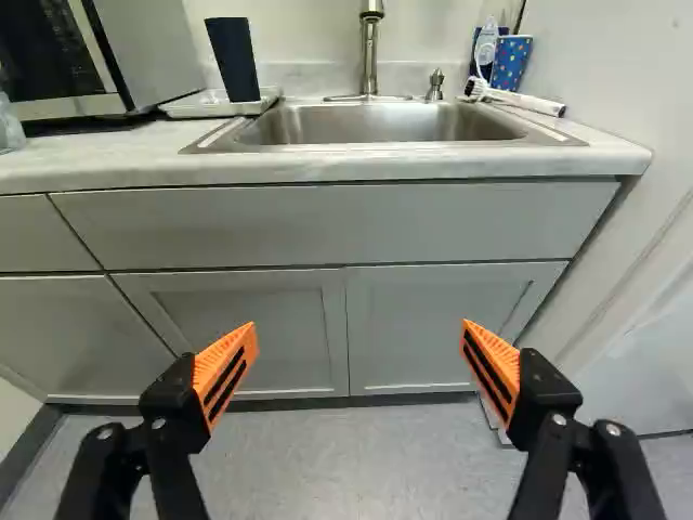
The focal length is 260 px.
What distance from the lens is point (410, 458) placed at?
2.557ft

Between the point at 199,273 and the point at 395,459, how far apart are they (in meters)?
0.75

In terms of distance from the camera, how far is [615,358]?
50.4 centimetres

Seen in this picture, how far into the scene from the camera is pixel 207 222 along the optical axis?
43.1cm

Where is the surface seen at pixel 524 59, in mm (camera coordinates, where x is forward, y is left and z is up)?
(679, -444, 564)

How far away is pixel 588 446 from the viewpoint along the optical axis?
10.1cm

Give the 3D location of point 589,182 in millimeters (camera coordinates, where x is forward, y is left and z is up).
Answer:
(416, -375, 143)

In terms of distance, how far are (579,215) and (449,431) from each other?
0.73m

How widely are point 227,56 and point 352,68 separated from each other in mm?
386

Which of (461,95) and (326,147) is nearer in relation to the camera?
(326,147)

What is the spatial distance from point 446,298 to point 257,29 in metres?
0.91

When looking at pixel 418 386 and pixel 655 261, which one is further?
pixel 418 386

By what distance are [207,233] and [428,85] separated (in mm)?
785

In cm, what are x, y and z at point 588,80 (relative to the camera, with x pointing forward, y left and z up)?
(52.3, -47.8, 39.4)

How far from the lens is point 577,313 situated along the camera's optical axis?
53.5cm

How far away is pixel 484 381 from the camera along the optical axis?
0.490 ft

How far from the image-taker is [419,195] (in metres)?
0.42

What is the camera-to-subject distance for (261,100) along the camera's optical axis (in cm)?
60.0

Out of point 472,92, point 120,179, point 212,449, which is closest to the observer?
point 120,179

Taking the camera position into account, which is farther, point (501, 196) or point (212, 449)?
point (212, 449)

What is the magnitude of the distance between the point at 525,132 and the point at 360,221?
0.33 m

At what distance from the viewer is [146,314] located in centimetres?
58.4

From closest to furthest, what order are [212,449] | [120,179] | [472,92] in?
[120,179]
[472,92]
[212,449]
